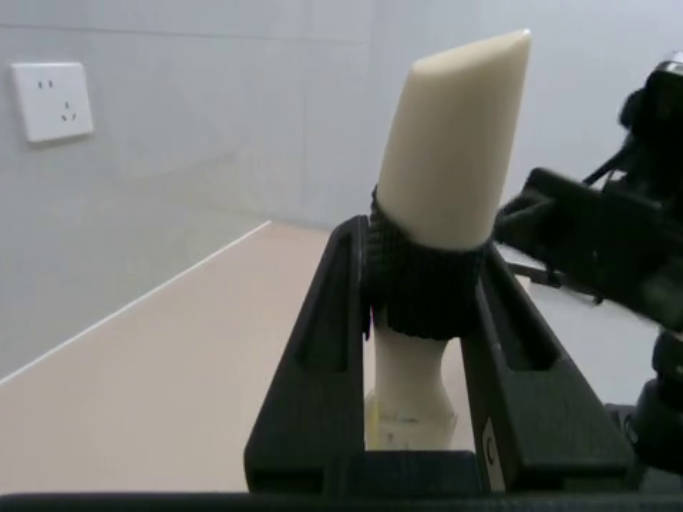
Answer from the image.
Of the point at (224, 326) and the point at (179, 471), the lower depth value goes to the point at (179, 471).
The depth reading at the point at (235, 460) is 0.507 m.
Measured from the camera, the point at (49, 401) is 0.554 m away.
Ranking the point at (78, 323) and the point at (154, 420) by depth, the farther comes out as the point at (78, 323).
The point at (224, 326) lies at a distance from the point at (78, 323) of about 0.190 m.
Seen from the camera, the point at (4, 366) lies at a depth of 0.567 m.
